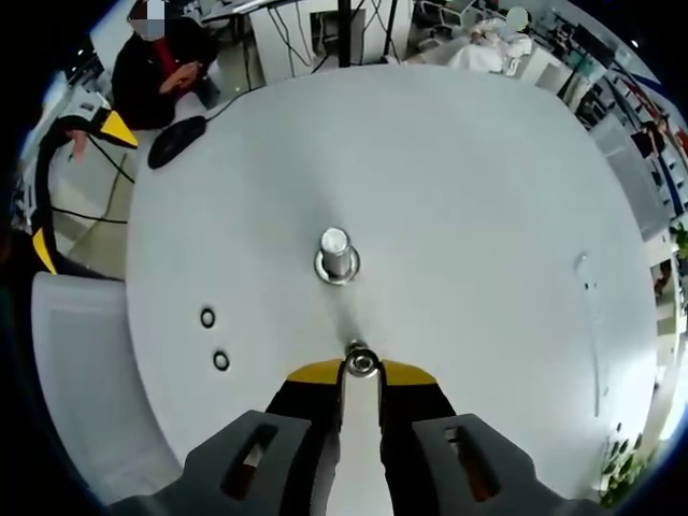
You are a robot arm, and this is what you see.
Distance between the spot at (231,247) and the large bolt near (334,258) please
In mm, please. Somewhere around 121 millimeters.
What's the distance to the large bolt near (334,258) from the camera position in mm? That's 133 millimeters.
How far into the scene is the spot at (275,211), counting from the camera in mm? Looks like 204 millimeters.
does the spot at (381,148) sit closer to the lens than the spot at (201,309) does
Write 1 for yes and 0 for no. 0
